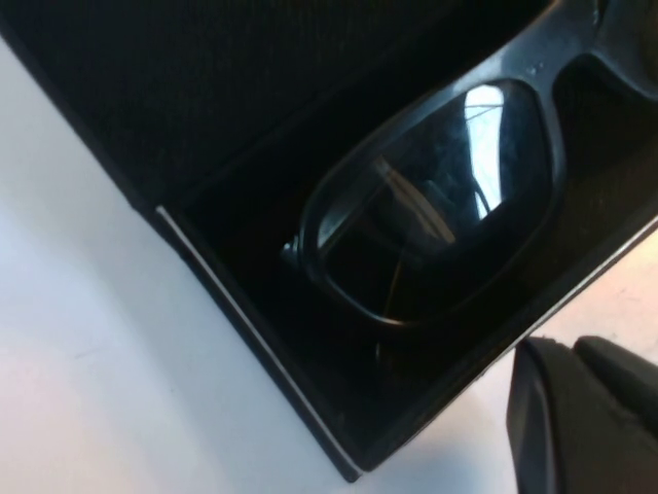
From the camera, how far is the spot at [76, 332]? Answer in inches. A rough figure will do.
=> 6 inches
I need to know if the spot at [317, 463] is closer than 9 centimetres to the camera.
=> no
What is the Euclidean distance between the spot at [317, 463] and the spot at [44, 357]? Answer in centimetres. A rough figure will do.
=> 7 centimetres
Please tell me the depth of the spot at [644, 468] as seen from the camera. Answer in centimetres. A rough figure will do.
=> 7 centimetres
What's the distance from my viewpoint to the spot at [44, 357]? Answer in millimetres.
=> 156 millimetres
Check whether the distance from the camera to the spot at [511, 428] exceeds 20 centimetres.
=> no
